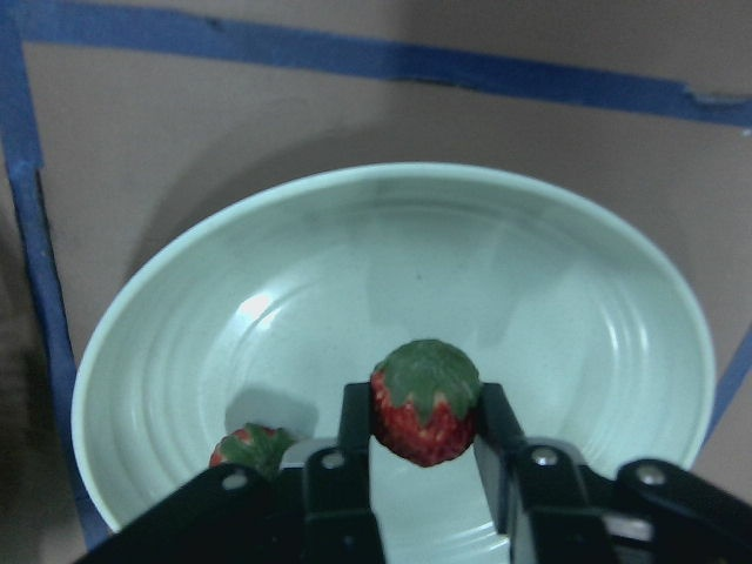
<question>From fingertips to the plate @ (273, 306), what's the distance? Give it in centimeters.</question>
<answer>About 5.4 cm</answer>
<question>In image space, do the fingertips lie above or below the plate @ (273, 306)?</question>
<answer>Below</answer>
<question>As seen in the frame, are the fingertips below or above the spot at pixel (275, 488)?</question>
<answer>Above</answer>
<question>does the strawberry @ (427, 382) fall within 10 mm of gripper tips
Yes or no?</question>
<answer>No</answer>
